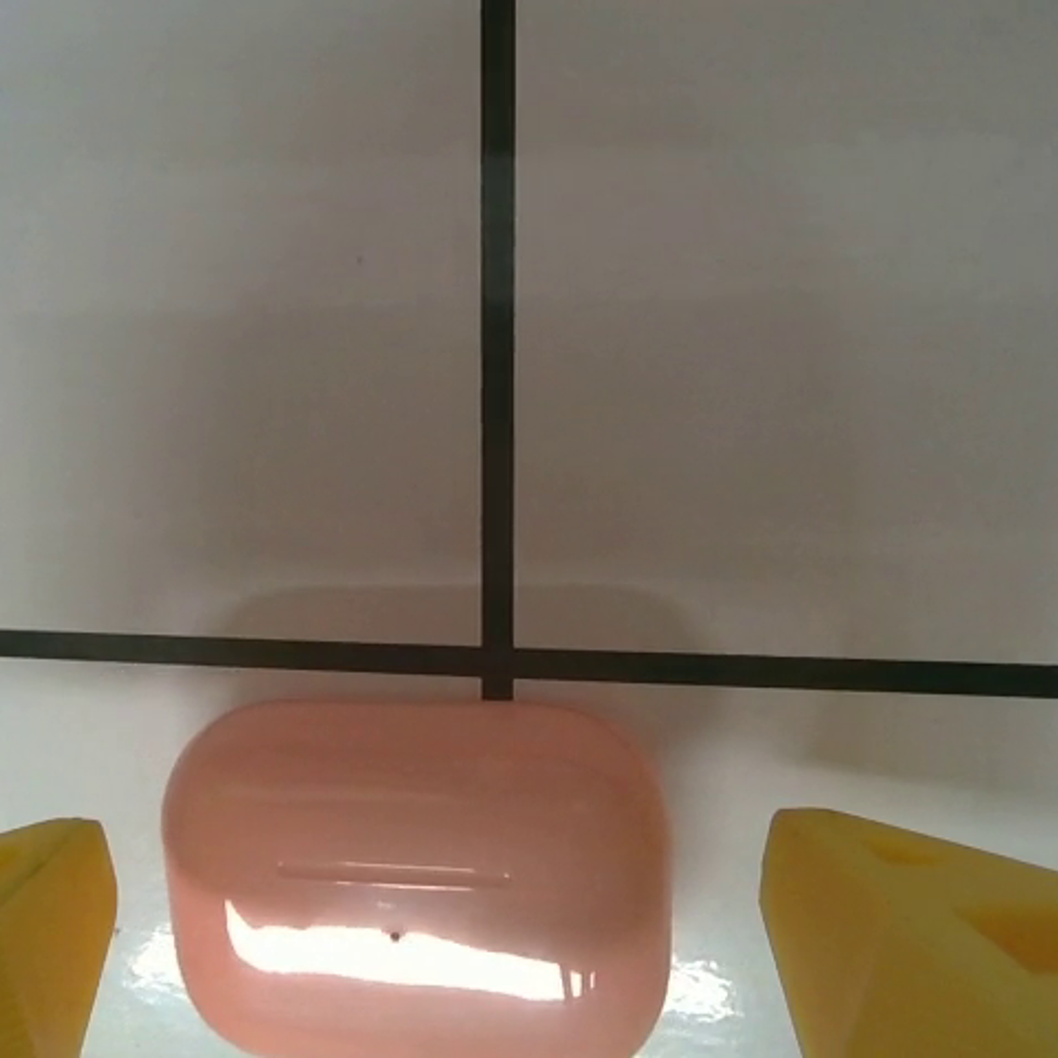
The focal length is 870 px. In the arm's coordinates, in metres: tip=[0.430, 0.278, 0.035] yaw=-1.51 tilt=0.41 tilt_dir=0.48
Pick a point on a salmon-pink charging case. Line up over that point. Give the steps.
Salmon-pink charging case: pixel (404, 880)
Where the gripper would land: (435, 859)
Gap right in the picture ≈ -0.003 m
Gap up in the picture ≈ -0.003 m
Picture right, in the arm's axes = (cos(yaw), sin(yaw)) = (cos(-1.51), sin(-1.51)) = (0.061, -0.998)
Picture up, in the arm's axes = (-sin(yaw), cos(yaw)) = (0.998, 0.061)
Move = gap right × picture right + gap up × picture up = -0.003 × (0.061, -0.998) + (-0.003) × (0.998, 0.061) = (-0.003, 0.003) m
Goal = tip + move = (0.430, 0.278) + (-0.003, 0.003) = (0.427, 0.281) m
Distance to move = √((-0.003)² + 0.003²) = 0.004 m
Already lined up (within 0.02 m)? 0.004 < 0.02, so yes
